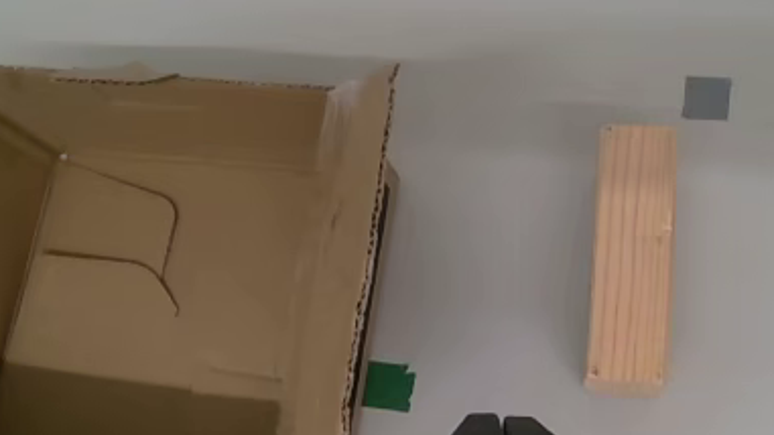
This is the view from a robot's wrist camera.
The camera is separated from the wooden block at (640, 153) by 14.9 in.
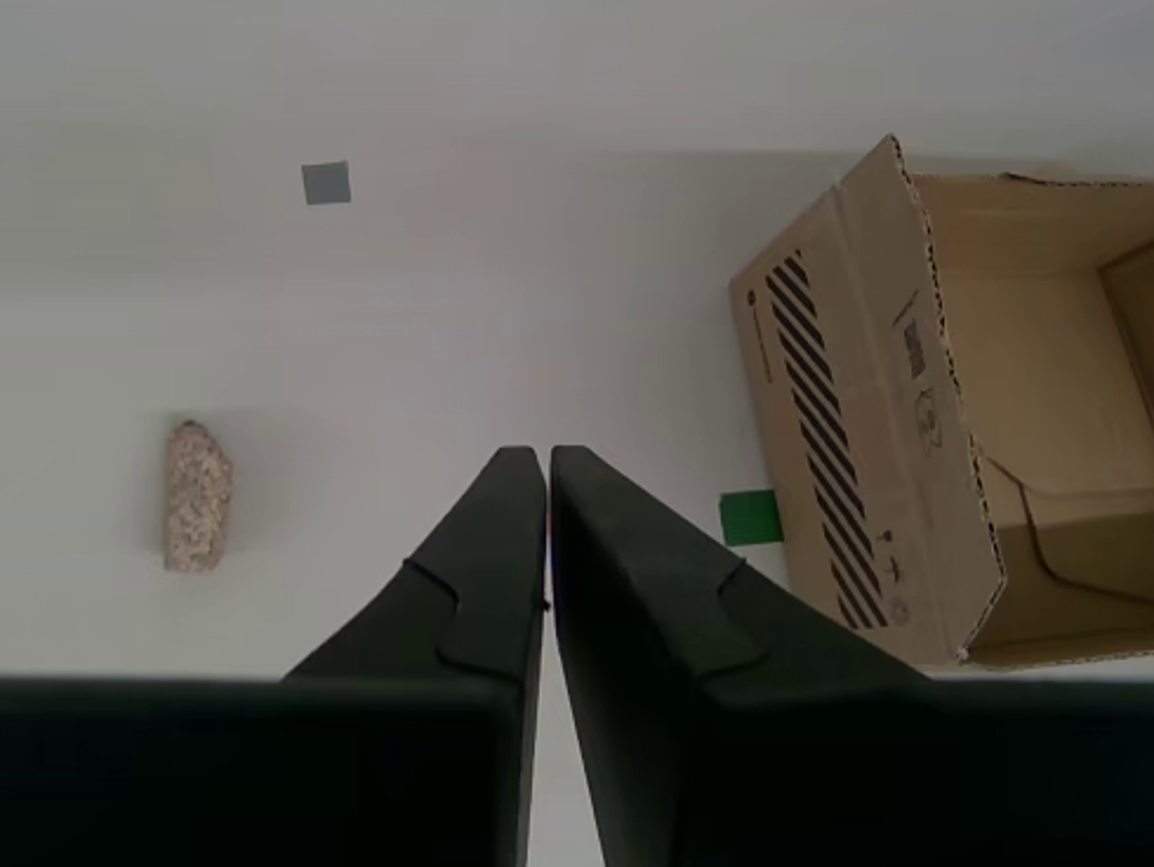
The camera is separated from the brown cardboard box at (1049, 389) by 19.9 in.
